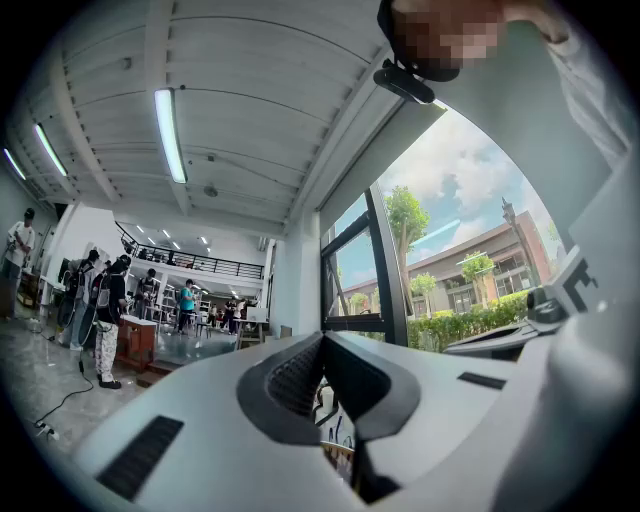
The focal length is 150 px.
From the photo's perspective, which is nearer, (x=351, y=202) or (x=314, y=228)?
(x=351, y=202)

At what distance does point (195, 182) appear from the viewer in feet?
5.82

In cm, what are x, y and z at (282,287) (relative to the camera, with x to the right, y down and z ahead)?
(-65.1, 52.0, 252.8)

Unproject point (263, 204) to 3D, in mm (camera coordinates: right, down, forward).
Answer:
(-965, -904, 2398)

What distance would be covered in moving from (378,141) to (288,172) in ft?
4.01

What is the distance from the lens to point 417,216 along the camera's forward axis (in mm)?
830

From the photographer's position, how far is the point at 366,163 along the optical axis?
3.852 feet

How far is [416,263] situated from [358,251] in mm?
636

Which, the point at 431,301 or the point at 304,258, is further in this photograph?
the point at 304,258

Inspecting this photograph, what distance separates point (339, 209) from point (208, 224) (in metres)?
2.40

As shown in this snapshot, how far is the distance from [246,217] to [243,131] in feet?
5.42

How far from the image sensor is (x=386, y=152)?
0.94m

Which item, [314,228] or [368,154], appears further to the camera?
[314,228]

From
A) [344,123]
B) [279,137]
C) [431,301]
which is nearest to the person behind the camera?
[431,301]

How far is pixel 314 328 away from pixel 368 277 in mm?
799

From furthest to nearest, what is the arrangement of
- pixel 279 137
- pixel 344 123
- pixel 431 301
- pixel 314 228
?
1. pixel 314 228
2. pixel 279 137
3. pixel 344 123
4. pixel 431 301

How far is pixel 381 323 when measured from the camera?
878mm

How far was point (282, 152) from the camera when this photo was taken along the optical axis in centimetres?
155.0

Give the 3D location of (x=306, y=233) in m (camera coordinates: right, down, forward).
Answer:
(-0.175, -0.306, 1.894)

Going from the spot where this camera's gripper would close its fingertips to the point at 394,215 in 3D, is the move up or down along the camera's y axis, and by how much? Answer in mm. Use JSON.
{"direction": "up", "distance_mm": 353}

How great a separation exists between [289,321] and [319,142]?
2.18 m

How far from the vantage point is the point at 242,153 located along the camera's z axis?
1.50 metres

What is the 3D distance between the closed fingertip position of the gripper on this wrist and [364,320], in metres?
1.05

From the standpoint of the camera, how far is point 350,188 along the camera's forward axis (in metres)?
1.37

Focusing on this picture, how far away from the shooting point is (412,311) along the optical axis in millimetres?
776

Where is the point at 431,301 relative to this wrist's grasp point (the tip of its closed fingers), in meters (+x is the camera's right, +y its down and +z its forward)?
(0.591, 0.184, 0.577)

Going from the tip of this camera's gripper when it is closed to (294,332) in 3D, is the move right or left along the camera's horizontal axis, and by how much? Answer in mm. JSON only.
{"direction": "left", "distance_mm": 295}
